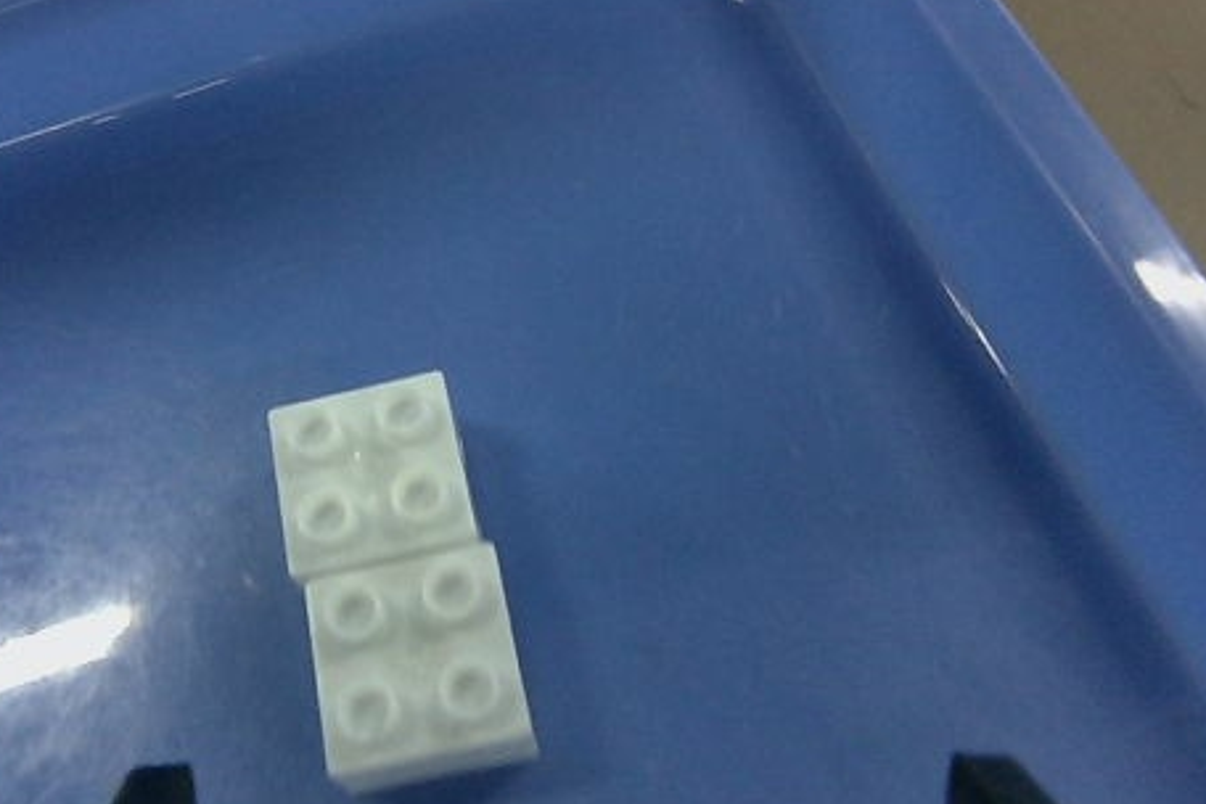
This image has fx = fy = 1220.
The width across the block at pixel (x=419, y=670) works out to 3 centimetres.
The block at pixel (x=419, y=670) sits 19 centimetres from the camera.
